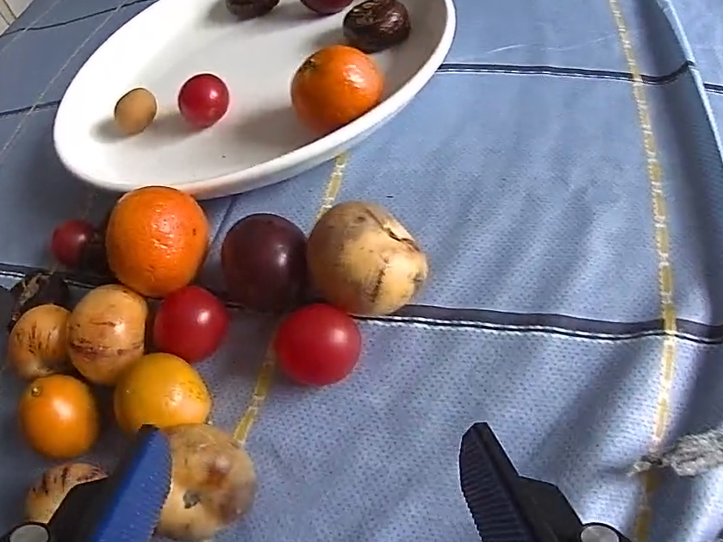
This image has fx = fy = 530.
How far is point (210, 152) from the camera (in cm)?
28.2
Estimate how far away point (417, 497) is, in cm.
17.3
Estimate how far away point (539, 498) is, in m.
0.087
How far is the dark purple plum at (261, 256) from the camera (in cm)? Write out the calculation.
Physical size ≈ 4.1 cm
Endpoints: (258, 213), (267, 314)
Apparent size = sqrt((267 - 258)^2 + (314 - 213)^2) = 101 px
Distance from the camera = focal length * physical size / apparent size = 530 * 4.1 / 101 = 21.5 cm
